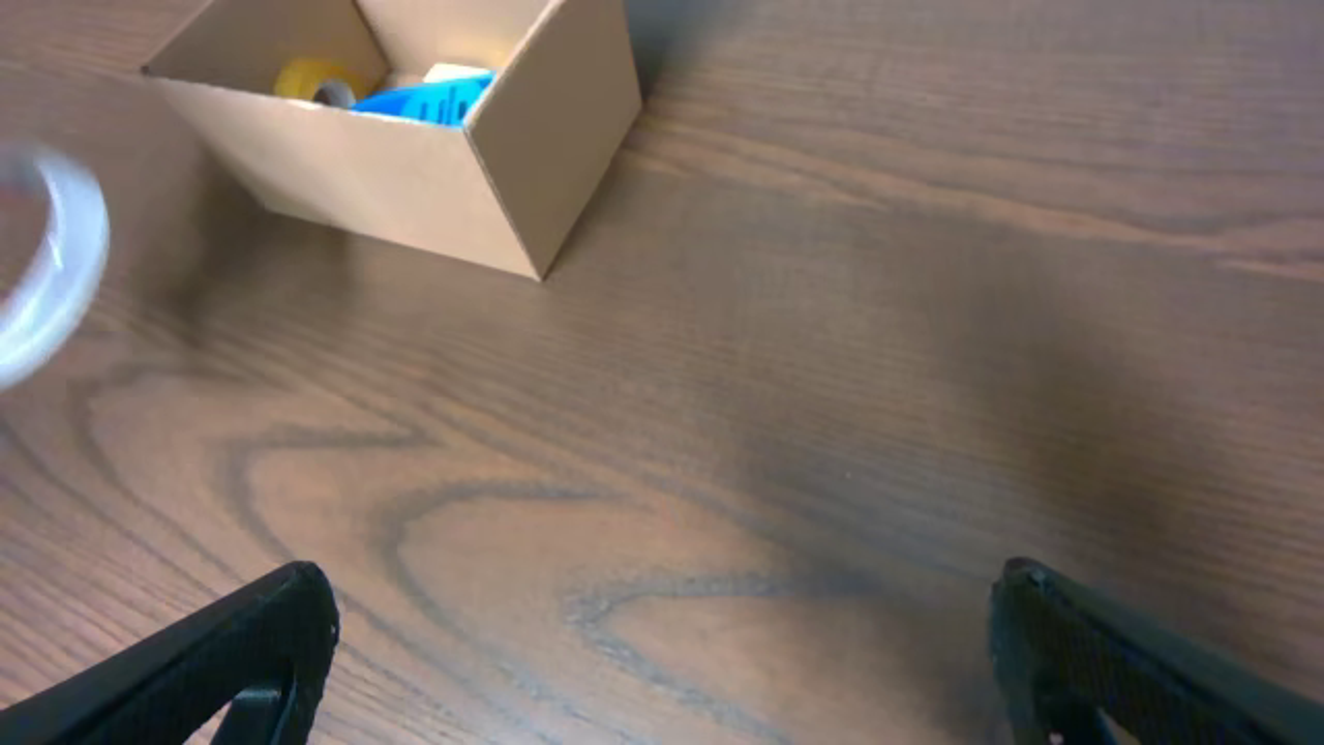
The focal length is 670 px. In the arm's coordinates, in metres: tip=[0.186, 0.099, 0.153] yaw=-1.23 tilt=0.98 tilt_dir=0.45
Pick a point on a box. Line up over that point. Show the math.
Box: at (470, 193)
Going straight down, the gripper lands at: (732, 707)
Gap right in the image ≈ -0.100 m
Gap up in the image ≈ 0.197 m
Image right, in the arm's axes = (cos(yaw), sin(yaw)) = (cos(-1.23), sin(-1.23)) = (0.334, -0.942)
Image up, in the arm's axes = (-sin(yaw), cos(yaw)) = (0.942, 0.334)
Move = gap right × image right + gap up × image up = -0.100 × (0.334, -0.942) + 0.197 × (0.942, 0.334) = (0.152, 0.160) m
Target = tip + move = (0.186, 0.099) + (0.152, 0.160) = (0.338, 0.259) m
Length of the move = √(0.152² + 0.160²) = 0.221 m
Lined up already (within 0.02 m)? 0.221 ≥ 0.02, so no
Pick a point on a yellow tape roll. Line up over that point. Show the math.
Yellow tape roll: at (319, 81)
Going straight down, the gripper lands at: (732, 707)
Gap right in the image ≈ -0.217 m
Gap up in the image ≈ 0.318 m
Image right, in the arm's axes = (cos(yaw), sin(yaw)) = (cos(-1.23), sin(-1.23)) = (0.334, -0.942)
Image up, in the arm's axes = (-sin(yaw), cos(yaw)) = (0.942, 0.334)
Move = gap right × image right + gap up × image up = -0.217 × (0.334, -0.942) + 0.318 × (0.942, 0.334) = (0.227, 0.311) m
Target = tip + move = (0.186, 0.099) + (0.227, 0.311) = (0.413, 0.410) m
Length of the move = √(0.227² + 0.311²) = 0.385 m
Lined up already (within 0.02 m)? 0.385 ≥ 0.02, so no
